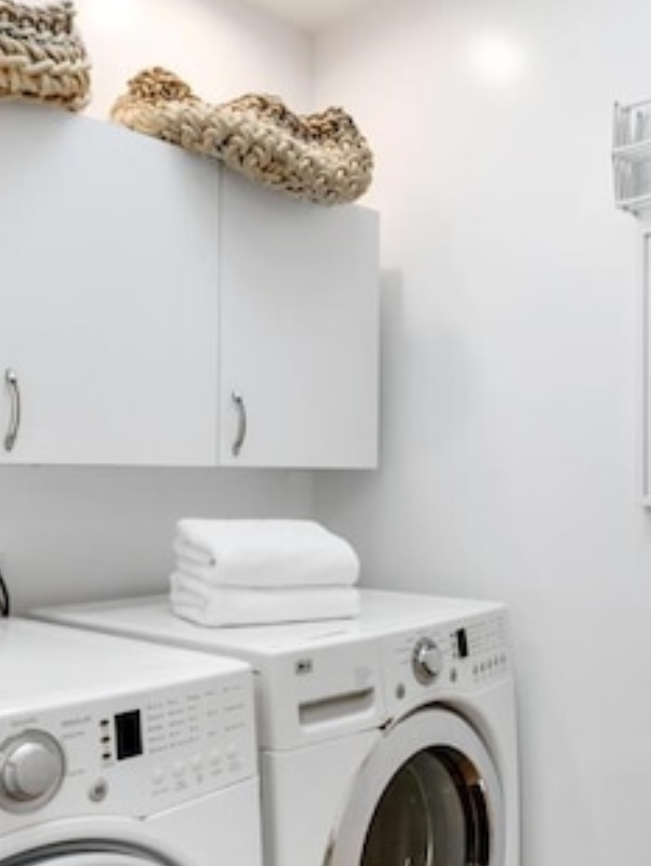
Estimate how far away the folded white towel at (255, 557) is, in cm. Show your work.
Opposite edges: (174, 552), (357, 555)
Actual size ≈ 35.5 cm
Apparent size = sqrt((357 - 174)^2 + (555 - 552)^2) = 183 px
Focal length ≈ 890 px
Depth = focal length * actual size / apparent size = 890 * 35.5 / 183 = 172.7 cm
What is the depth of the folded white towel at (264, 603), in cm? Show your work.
Opposite edges: (169, 596), (360, 612)
Actual size ≈ 36.7 cm
Apparent size = sqrt((360 - 169)^2 + (612 - 596)^2) = 192 px
Depth = focal length * actual size / apparent size = 890 * 36.7 / 192 = 170.1 cm
